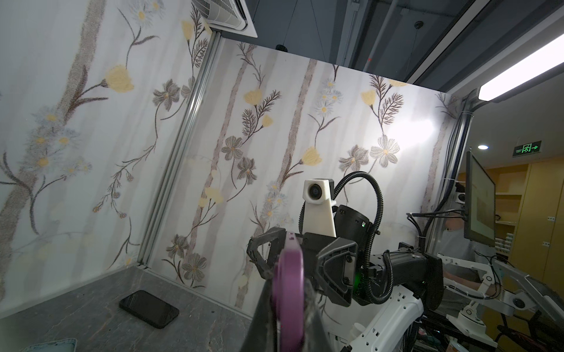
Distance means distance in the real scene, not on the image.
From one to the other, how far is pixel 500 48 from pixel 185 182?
9.532 ft

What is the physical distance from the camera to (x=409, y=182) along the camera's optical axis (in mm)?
742

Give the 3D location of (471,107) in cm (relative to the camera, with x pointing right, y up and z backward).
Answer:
(64.7, 22.0, -69.6)

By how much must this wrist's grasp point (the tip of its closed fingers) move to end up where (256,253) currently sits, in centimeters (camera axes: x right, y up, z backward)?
(-3.5, -3.2, -12.5)

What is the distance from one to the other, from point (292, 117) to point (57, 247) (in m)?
0.804

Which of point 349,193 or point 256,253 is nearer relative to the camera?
point 256,253

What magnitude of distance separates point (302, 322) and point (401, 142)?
2.728 feet

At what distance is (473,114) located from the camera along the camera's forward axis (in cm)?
71.3

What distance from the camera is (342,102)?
2.601ft

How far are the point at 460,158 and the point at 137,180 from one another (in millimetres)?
1162

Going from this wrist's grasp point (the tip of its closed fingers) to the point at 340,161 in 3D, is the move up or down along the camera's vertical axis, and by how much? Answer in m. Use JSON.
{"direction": "up", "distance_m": 0.097}

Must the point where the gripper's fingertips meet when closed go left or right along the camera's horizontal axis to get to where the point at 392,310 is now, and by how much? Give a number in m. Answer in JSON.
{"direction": "right", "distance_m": 0.224}

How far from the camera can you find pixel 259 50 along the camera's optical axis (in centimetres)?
85.1

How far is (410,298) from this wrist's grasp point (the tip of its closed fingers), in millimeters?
468

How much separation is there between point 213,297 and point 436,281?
29.49 inches

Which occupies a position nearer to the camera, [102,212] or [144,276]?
[102,212]

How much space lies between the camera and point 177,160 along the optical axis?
0.828 metres

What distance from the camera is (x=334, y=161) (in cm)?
78.0

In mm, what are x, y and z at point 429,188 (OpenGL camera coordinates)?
(520, -51, -732)

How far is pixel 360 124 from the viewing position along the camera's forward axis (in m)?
0.779

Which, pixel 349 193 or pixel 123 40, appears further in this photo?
pixel 349 193

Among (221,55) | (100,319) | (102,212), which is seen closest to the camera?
(100,319)

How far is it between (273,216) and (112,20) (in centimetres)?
72.1

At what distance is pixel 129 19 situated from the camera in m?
0.549

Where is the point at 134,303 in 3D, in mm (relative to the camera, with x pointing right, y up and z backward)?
(-437, -344, -556)

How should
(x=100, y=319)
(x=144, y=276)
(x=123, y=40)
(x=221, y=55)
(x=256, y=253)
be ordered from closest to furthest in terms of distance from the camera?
(x=256, y=253), (x=100, y=319), (x=123, y=40), (x=144, y=276), (x=221, y=55)

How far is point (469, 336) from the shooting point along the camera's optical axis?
39.87 inches
